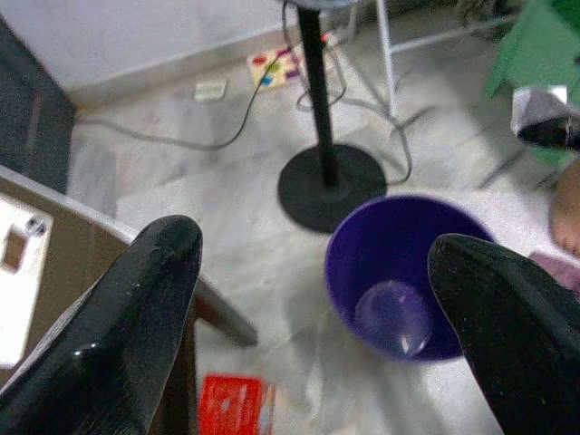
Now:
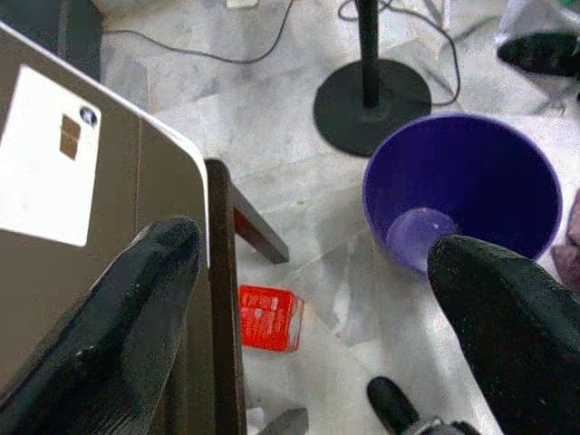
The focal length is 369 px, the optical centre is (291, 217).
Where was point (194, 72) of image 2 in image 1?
[163, 157]
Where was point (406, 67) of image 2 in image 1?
[360, 150]
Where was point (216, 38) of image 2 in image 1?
[184, 127]
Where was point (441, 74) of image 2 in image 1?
[393, 156]
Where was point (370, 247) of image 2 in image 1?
[339, 325]
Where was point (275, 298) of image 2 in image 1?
[243, 387]
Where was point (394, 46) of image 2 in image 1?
[349, 132]
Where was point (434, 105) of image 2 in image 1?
[389, 184]
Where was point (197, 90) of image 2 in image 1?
[165, 174]
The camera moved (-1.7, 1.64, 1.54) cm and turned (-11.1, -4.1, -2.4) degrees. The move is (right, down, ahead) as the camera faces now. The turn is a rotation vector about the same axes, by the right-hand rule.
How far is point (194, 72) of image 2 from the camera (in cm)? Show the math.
Same point in image 1: (163, 157)
Lens distortion: small
Without the rotation = (163, 157) rotated by (11.1, 4.1, 2.4) degrees = (190, 77)
Disparity in y = 77 - 72 = 5 px, too small to triangulate
Estimated depth ≈ 106.8 cm
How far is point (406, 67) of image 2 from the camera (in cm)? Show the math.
Same point in image 1: (360, 150)
Lens distortion: small
Without the rotation = (360, 150) rotated by (11.1, 4.1, 2.4) degrees = (397, 74)
Disparity in x = 397 - 406 = -9 px, too small to triangulate
Estimated depth ≈ 91.5 cm
